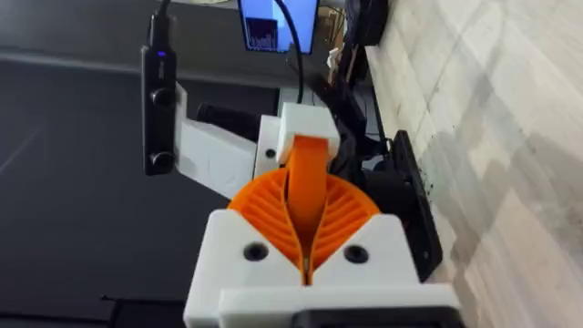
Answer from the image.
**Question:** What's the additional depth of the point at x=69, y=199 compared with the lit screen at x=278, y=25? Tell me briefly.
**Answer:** 0.81 m more distance.

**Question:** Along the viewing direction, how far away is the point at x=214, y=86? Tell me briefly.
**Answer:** The camera is 3.41 m from the point at x=214, y=86.

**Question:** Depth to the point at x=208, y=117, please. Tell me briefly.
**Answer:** Around 0.34 m.

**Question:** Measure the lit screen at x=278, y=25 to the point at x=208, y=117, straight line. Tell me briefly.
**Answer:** 1.46 m

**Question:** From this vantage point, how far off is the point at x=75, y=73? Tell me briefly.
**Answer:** Depth: 3.39 m.

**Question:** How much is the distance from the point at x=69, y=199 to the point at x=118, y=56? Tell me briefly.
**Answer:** That's roughly 1.58 m.

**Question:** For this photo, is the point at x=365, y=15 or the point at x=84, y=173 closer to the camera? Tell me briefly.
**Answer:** the point at x=365, y=15

